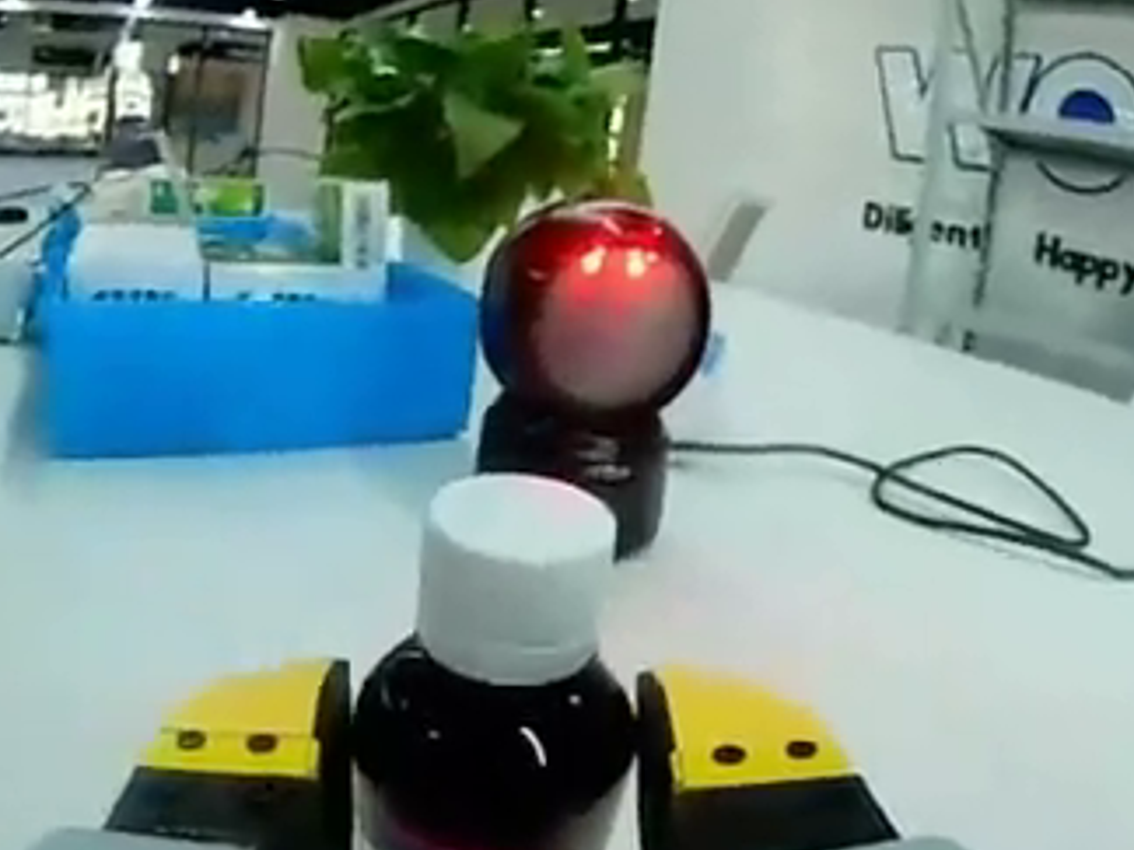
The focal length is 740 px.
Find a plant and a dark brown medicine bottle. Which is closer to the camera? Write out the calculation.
Plant: at (477, 127), depth ≈ 59.4 cm
Dark brown medicine bottle: at (495, 732), depth ≈ 8.8 cm
Depths: 8.8 < 59.4
Closer: dark brown medicine bottle
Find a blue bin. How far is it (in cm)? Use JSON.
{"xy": [145, 379], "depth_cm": 30.5}
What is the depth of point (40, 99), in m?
4.95
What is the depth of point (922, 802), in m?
0.15
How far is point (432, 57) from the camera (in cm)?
63.0
